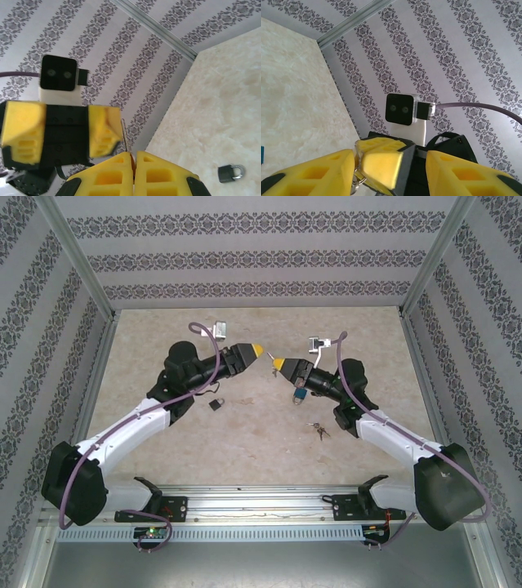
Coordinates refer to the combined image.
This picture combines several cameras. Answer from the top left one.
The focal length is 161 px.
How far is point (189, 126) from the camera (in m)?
0.536
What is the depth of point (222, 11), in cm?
53.9
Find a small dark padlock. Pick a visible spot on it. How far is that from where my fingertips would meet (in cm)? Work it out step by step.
Where the fingertips would meet: at (131, 160), depth ≈ 9.3 cm
Small dark padlock: at (230, 172), depth ≈ 32.0 cm
Ahead = object depth - fingertip depth = 32.0 - 9.3 = 22.7 cm
Right of the fingertips ≈ 20.1 cm
Down from the fingertips ≈ 11.1 cm
Total distance = √(ahead² + right² + down²) = √(22.7² + 20.1² + 11.1²) = 32.3 cm
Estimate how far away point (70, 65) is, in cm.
20.0
